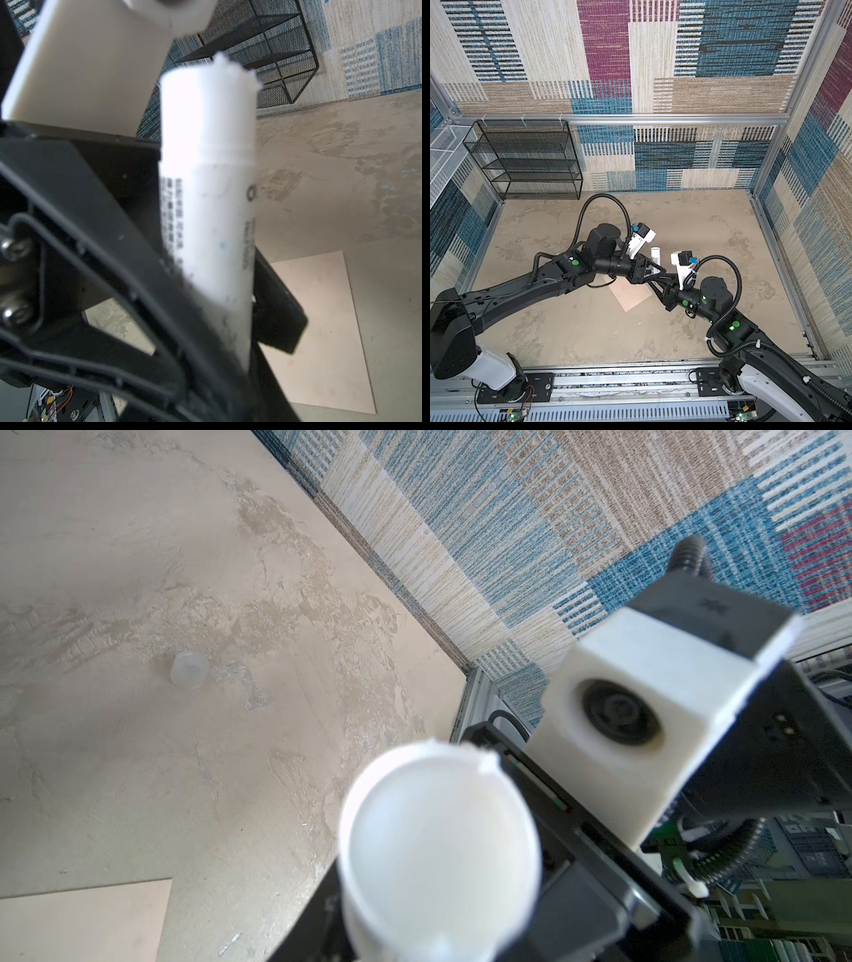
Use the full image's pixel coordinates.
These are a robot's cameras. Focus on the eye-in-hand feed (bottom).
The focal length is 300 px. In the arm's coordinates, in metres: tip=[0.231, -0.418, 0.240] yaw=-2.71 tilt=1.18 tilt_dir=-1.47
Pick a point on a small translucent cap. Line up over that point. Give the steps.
Small translucent cap: pixel (188, 669)
Going straight down, the gripper lands at: (230, 887)
Offset right in the image ≈ -0.086 m
Offset up in the image ≈ 0.161 m
Image right, in the arm's axes = (cos(yaw), sin(yaw)) = (cos(-2.71), sin(-2.71)) = (-0.908, -0.418)
Image up, in the arm's axes = (-sin(yaw), cos(yaw)) = (0.418, -0.908)
Move = offset right × image right + offset up × image up = -0.086 × (-0.908, -0.418) + 0.161 × (0.418, -0.908) = (0.145, -0.110) m
New position = tip + move = (0.231, -0.418) + (0.145, -0.110) = (0.376, -0.528) m
Distance to move = √(0.145² + (-0.110)²) = 0.182 m
Lined up before moving (within 0.02 m)? 0.182 ≥ 0.02, so no
